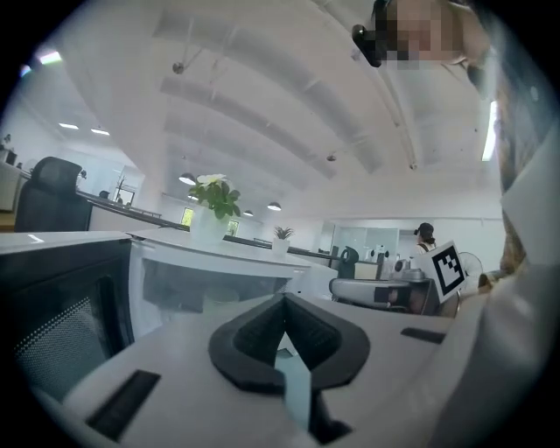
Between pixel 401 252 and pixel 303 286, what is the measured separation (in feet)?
16.38

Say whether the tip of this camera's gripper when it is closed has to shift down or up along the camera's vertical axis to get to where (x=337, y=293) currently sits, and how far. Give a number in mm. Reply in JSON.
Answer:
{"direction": "down", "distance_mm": 40}

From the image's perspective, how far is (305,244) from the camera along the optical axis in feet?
16.34

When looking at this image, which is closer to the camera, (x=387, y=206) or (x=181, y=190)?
(x=387, y=206)

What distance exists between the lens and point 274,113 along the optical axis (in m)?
2.37

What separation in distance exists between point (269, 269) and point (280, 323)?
0.15 m

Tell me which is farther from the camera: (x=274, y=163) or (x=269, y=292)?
(x=274, y=163)

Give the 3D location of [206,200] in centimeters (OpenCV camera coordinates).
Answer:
(-14.2, -4.6, 22.8)

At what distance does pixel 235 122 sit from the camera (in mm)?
2687

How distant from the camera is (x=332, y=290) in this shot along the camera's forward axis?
168 mm

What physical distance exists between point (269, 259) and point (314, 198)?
182.40 inches

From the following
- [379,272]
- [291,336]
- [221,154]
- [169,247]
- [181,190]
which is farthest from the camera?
[181,190]

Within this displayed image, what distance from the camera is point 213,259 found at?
19.1cm

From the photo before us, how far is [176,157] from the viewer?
3510 millimetres

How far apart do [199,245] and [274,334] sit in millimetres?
191

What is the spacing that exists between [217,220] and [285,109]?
312.3 centimetres

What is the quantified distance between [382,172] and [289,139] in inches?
109.93

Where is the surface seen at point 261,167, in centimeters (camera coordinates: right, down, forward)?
(-66.1, -189.8, 412.6)

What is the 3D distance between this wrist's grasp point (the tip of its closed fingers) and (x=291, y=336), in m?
0.04

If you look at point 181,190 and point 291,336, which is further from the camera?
point 181,190

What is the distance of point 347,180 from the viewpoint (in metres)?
3.83

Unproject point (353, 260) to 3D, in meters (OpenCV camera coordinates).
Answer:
(0.742, 0.362, 1.224)

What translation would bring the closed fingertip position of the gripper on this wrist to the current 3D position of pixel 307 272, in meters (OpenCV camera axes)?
(0.053, 0.057, 0.182)

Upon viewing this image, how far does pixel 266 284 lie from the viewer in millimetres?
351

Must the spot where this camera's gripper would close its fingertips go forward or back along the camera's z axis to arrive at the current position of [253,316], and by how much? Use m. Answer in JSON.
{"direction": "back", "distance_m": 0.042}

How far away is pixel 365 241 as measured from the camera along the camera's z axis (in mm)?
4170

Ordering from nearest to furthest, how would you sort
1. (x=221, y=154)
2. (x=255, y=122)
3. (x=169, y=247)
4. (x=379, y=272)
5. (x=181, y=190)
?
(x=169, y=247) < (x=379, y=272) < (x=255, y=122) < (x=221, y=154) < (x=181, y=190)
